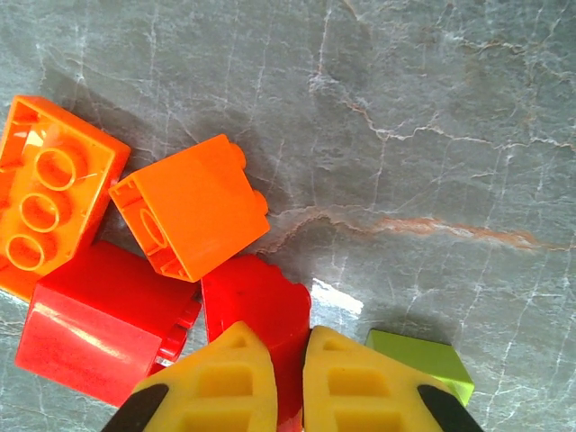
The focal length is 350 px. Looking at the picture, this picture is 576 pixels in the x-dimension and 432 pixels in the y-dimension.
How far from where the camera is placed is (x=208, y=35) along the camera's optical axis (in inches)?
4.05

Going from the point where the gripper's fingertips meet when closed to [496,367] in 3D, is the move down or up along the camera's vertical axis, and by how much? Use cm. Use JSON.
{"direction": "down", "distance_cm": 2.3}

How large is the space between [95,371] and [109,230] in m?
0.046

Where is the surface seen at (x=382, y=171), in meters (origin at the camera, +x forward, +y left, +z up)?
(0.111, -0.029, 0.013)

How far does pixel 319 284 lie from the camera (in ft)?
0.409

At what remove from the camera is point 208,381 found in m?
0.066

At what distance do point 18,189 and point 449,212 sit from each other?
141 millimetres

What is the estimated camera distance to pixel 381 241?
11.8 centimetres

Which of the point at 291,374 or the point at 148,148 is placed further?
the point at 148,148

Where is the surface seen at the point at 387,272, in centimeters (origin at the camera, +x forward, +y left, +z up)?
(12.2, -3.3, -2.0)

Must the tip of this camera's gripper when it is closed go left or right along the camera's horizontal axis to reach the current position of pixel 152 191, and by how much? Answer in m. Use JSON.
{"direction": "left", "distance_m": 0.035}

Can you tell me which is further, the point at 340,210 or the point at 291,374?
the point at 340,210

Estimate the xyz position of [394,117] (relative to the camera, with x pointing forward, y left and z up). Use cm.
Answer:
(10.6, -3.1, 2.9)

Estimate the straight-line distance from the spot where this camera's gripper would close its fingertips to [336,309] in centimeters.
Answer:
3.7

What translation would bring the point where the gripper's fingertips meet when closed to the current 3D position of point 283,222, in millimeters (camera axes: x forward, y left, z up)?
(25, 3, 32)

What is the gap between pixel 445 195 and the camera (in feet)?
0.369

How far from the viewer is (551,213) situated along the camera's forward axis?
0.112 metres

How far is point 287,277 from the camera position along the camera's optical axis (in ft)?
0.409

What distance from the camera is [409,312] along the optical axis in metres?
0.126

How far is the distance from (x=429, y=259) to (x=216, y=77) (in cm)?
9.1

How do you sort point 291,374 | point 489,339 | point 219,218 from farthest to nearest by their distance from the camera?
point 489,339 > point 219,218 > point 291,374

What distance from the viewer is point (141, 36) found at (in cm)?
10.4

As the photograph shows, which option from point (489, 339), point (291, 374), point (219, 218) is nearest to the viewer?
point (291, 374)

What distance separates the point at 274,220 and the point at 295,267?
18mm

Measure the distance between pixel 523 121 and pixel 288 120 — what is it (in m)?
0.070

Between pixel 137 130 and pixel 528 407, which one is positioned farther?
pixel 528 407

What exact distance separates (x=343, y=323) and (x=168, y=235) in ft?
0.240
